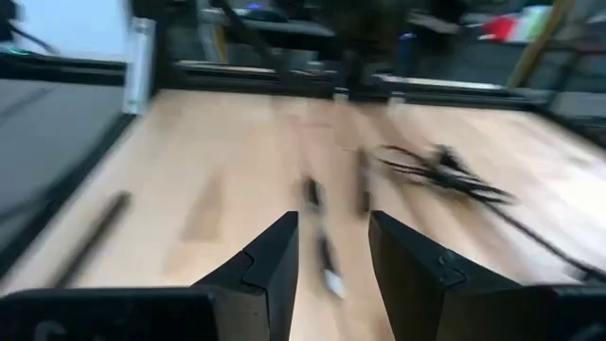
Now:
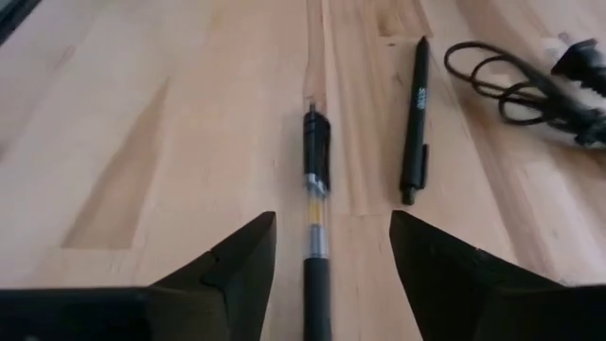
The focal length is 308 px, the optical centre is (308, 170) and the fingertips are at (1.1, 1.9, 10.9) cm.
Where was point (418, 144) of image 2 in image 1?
[367, 191]
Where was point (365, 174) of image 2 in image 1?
[341, 209]
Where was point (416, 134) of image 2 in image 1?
[364, 187]
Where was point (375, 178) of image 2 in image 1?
[345, 212]
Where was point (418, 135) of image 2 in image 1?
[366, 188]
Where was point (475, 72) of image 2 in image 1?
[392, 159]
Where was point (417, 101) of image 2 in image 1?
[363, 173]
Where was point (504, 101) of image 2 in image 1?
[409, 173]
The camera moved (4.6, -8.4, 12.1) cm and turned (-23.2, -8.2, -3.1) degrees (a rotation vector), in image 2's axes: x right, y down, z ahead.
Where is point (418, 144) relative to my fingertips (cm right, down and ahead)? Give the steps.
Same point in image 1: (367, 191)
Lens distortion: small
Corrected for the turn = (367, 191) rotated by (23.2, 8.2, 3.1) degrees = (422, 65)
Parallax in y = 65 - 144 = -79 px
Pixels from centre = 65 - 170 = -105 px
Depth = (focal length · move down - pixels from centre · move ahead) / parallax = (308 · (-8.4) - (-105) · 12.1) / (-79) = (-2587.2 - (-1270.5)) / (-79) = -1316.7 / (-79) = 16.7 cm
Right of the camera = (x - centre x) · depth / focal length = (418 - 308) · 16.7 / 308 = 6.0 cm
Down from the camera = (y - centre y) · depth / focal length = (144 - 170) · 16.7 / 308 = -1.4 cm
From the fingertips = (right, down, depth) - fingertips = (6.0, -1.4, 16.7) - (1.1, 1.9, 10.9) = (4.9, -3.3, 5.8) cm
Between the fingers? no
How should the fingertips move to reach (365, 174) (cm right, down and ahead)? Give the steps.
Same point in image 1: (341, 209)
Lens distortion: small
Corrected for the turn = (341, 209) rotated by (23.2, 8.2, 3.1) degrees = (390, 84)
Parallax in y = 84 - 174 = -90 px
Pixels from centre = 84 - 170 = -86 px
Depth = (focal length · move down - pixels from centre · move ahead) / parallax = (308 · (-8.4) - (-86) · 12.1) / (-90) = (-2587.2 - (-1040.6)) / (-90) = -1546.6 / (-90) = 17.2 cm
Right of the camera = (x - centre x) · depth / focal length = (365 - 308) · 17.2 / 308 = 3.2 cm
Down from the camera = (y - centre y) · depth / focal length = (174 - 170) · 17.2 / 308 = 0.2 cm
From the fingertips = (right, down, depth) - fingertips = (3.2, 0.2, 17.2) - (1.1, 1.9, 10.9) = (2.1, -1.7, 6.3) cm
Between the fingers? no
